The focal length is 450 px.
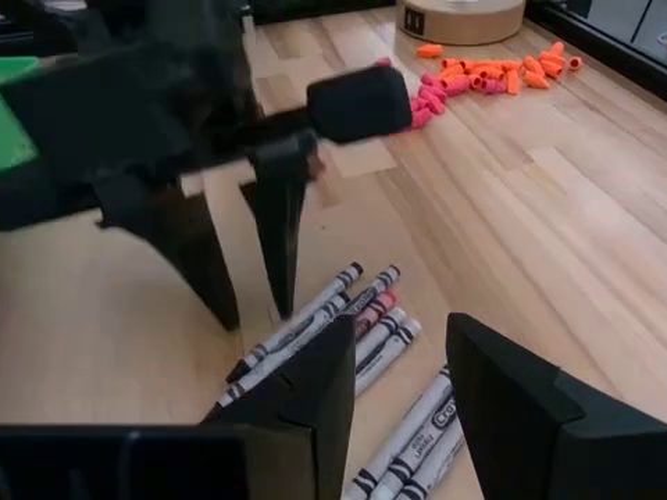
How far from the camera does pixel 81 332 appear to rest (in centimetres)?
23.9

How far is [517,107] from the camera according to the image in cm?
37.1

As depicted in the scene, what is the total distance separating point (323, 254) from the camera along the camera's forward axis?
0.877ft

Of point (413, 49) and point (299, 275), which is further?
point (413, 49)

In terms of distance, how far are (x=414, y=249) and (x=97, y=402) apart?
179mm

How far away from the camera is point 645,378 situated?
0.199 meters

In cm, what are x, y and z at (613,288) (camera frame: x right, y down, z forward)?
(15.3, 2.1, 23.6)

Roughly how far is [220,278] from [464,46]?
37.0 cm

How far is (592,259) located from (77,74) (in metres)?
0.258

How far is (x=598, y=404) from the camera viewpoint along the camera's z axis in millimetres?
61

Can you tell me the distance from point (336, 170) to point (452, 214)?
0.296ft

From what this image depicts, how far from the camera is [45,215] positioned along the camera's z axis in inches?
7.93

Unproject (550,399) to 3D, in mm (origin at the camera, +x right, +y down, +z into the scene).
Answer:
(31, 22, 63)

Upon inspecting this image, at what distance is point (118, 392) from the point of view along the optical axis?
0.703 ft

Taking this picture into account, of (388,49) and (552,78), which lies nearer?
(552,78)

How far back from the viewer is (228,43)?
0.620 feet

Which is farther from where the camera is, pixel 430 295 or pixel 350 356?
pixel 430 295
